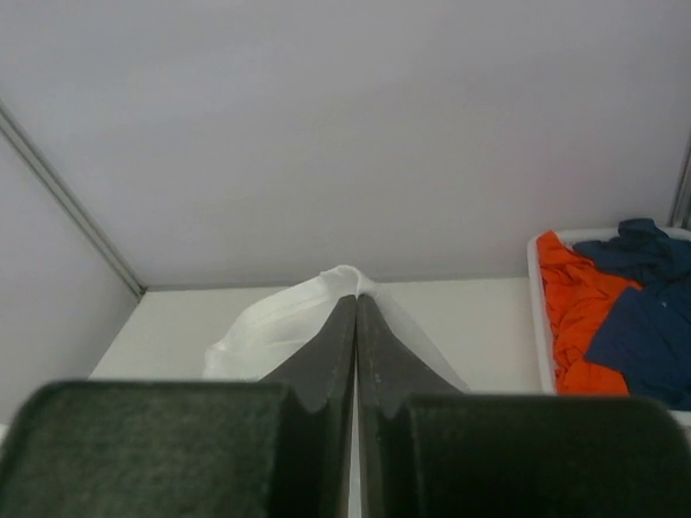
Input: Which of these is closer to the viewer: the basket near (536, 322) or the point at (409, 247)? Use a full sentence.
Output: Out of the basket near (536, 322) and the point at (409, 247), closest to the camera is the basket near (536, 322).
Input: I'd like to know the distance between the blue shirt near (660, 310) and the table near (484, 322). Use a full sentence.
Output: A straight line from the blue shirt near (660, 310) to the table near (484, 322) would be 277 millimetres long.
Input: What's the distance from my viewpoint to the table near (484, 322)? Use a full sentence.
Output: As far as I can tell, the table near (484, 322) is 825 millimetres from the camera.
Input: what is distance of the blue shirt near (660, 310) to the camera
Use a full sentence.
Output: Seen from the camera, the blue shirt near (660, 310) lies at a depth of 630 millimetres.
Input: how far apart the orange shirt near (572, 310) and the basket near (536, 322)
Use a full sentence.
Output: Going straight from the orange shirt near (572, 310) to the basket near (536, 322) covers 68 millimetres.
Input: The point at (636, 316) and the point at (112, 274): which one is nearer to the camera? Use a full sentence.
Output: Of the two, the point at (636, 316) and the point at (112, 274), the one nearest the camera is the point at (636, 316).
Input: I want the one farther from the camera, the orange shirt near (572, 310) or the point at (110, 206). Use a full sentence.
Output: Between the orange shirt near (572, 310) and the point at (110, 206), the one lying at greater depth is the point at (110, 206).
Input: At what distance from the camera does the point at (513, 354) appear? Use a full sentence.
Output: The point at (513, 354) appears at a camera distance of 758 millimetres.
